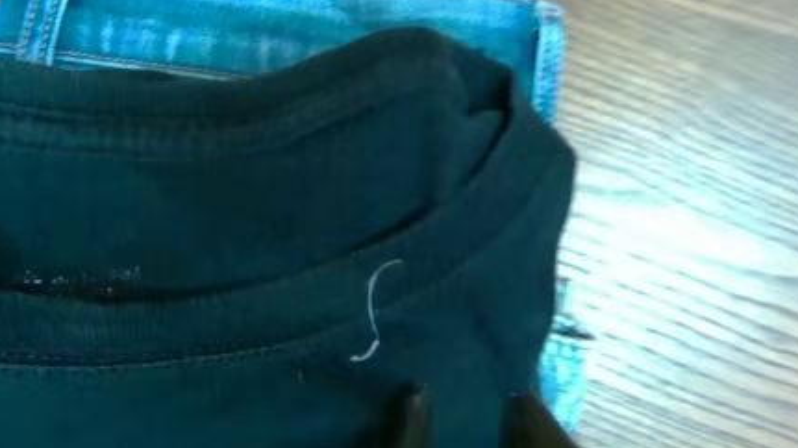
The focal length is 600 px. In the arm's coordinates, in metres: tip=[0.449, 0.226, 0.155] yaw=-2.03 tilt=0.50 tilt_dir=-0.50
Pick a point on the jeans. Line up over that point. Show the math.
Jeans: at (104, 6)
Where the gripper would land: (461, 345)
Offset right in the image ≈ -0.110 m
Offset up in the image ≈ 0.095 m
Image right, in the arm's axes = (cos(yaw), sin(yaw)) = (cos(-2.03), sin(-2.03)) = (-0.443, -0.896)
Image up, in the arm's axes = (-sin(yaw), cos(yaw)) = (0.896, -0.443)
Move = offset right × image right + offset up × image up = -0.110 × (-0.443, -0.896) + 0.095 × (0.896, -0.443) = (0.134, 0.056) m
New position = tip + move = (0.449, 0.226) + (0.134, 0.056) = (0.583, 0.282) m
Length of the move = √(0.134² + 0.056²) = 0.145 m
Lined up already (within 0.02 m)? 0.145 ≥ 0.02, so no
